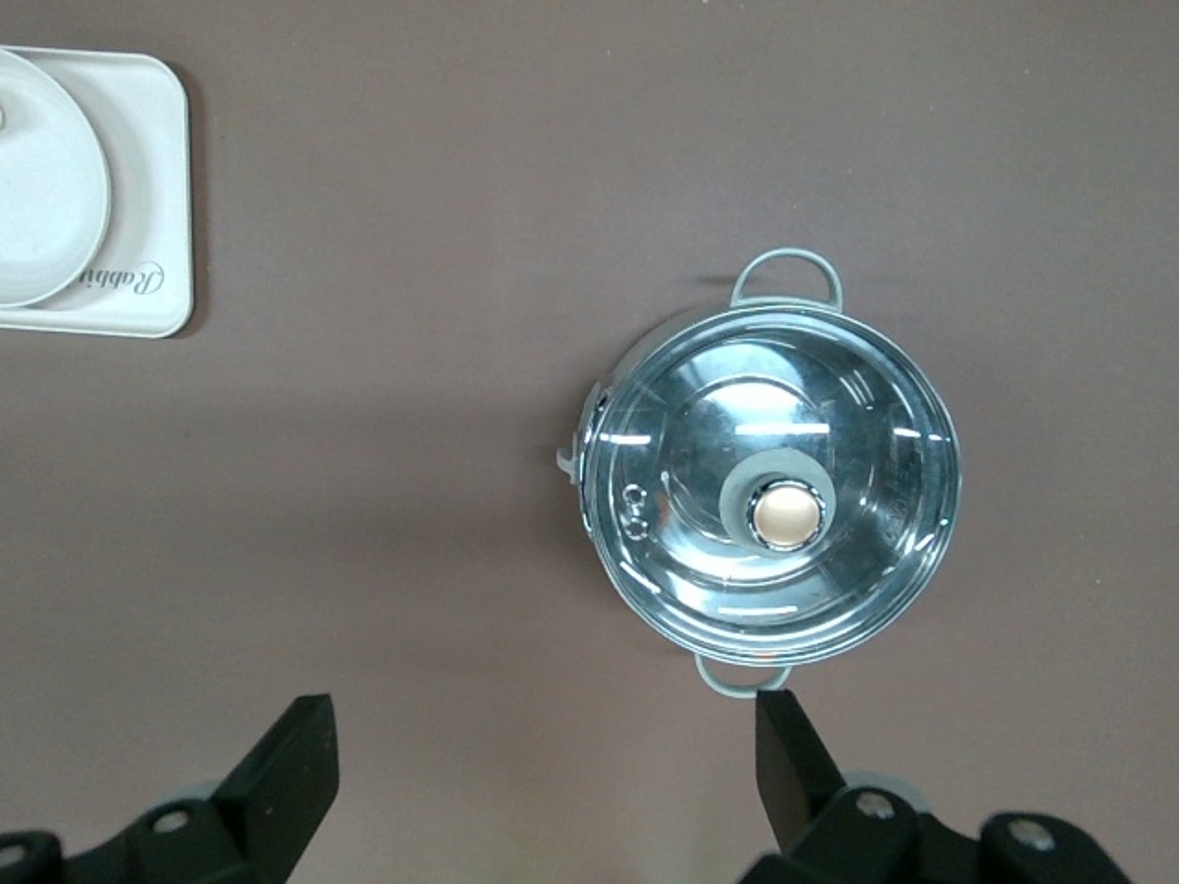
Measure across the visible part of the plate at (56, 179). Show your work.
Actual span ≈ 16.6 cm
Edges: (55, 81), (55, 293)
Span in the image = 293 − 81 = 212 px
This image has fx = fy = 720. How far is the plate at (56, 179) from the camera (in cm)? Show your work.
Distance = focal length × actual span / span in the image = 720 × 16.6 / 212 = 56.4 cm
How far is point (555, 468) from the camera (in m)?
0.600
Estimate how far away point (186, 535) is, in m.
0.626
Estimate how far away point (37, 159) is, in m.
0.575
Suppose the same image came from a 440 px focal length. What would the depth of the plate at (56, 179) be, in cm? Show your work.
Distance = focal length × actual span / span in the image = 440 × 16.6 / 212 = 34.5 cm
